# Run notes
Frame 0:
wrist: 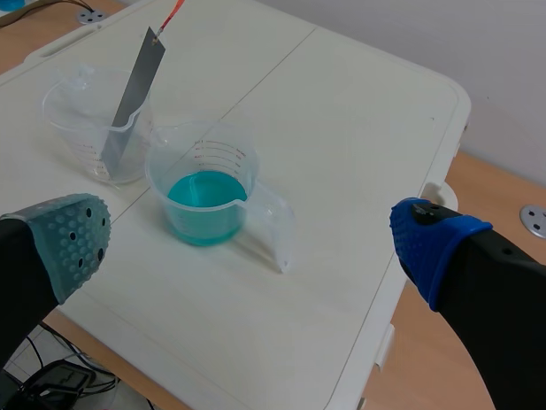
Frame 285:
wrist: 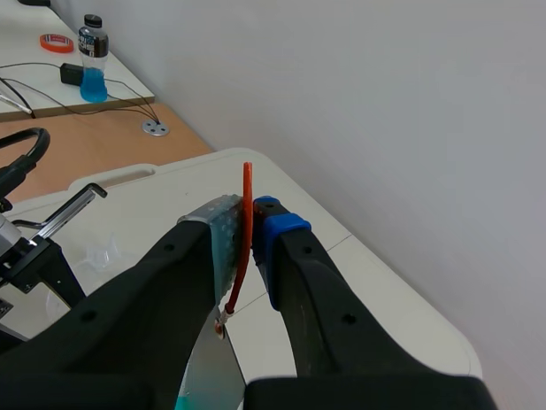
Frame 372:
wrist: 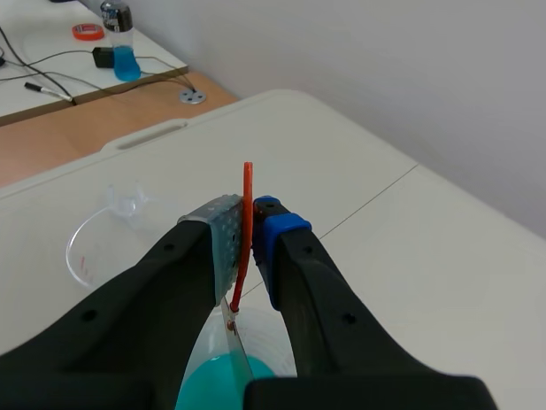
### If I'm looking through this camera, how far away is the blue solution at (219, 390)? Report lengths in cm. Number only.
25.6

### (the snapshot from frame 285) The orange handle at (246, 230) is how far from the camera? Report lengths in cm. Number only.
12.2

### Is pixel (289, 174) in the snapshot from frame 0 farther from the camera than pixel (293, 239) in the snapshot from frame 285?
Yes.

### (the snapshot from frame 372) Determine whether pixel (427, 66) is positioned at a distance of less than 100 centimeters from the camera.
Yes.

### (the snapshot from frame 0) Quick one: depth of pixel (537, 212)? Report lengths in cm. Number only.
59.3

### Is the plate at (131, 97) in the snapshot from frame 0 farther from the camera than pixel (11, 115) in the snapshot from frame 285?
No.

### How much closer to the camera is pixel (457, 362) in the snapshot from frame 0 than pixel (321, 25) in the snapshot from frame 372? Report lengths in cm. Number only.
24.3

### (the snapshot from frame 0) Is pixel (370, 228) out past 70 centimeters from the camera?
No.

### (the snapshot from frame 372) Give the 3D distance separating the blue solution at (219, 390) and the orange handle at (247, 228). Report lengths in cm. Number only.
18.8

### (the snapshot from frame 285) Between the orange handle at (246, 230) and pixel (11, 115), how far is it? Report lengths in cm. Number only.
97.2

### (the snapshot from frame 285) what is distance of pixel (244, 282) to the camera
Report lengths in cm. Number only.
46.7

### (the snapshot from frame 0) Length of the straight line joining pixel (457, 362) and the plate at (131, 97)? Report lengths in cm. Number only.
48.0

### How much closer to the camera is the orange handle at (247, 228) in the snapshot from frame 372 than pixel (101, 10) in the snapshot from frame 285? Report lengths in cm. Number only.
104.6

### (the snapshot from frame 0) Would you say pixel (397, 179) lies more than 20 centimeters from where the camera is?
Yes.

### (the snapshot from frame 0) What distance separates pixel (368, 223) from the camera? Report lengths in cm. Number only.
38.4

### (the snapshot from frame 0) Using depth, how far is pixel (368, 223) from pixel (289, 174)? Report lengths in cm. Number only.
10.7

